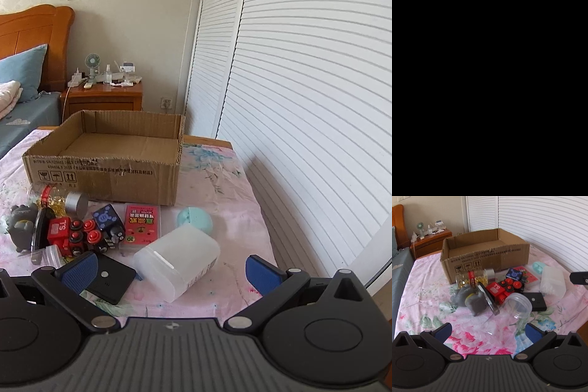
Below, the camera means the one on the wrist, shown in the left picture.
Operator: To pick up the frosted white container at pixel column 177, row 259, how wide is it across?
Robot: Looks like 3.4 inches.
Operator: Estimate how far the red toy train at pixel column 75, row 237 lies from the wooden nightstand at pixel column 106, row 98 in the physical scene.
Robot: roughly 43.8 inches
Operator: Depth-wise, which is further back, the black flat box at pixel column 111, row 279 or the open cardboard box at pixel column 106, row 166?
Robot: I think the open cardboard box.
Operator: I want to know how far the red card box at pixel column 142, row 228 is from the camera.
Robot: Maybe 12.4 inches.
